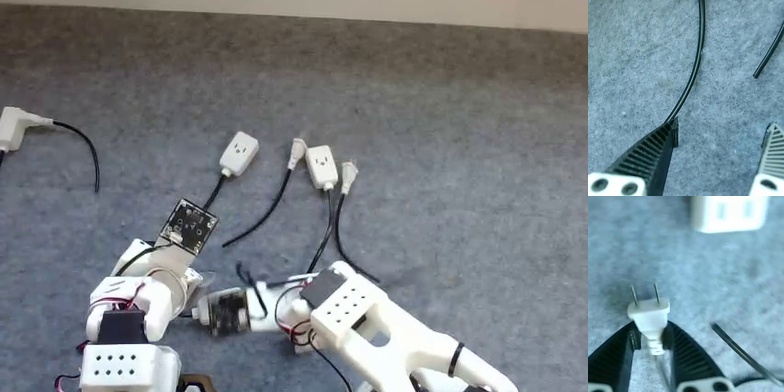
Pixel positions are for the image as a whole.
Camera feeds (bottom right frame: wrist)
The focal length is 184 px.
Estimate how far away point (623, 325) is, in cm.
12.1
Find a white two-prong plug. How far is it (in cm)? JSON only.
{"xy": [648, 310], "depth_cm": 10.1}
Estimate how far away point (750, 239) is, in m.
0.103
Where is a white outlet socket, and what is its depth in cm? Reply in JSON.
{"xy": [728, 213], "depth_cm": 8.4}
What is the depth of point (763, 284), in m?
0.115
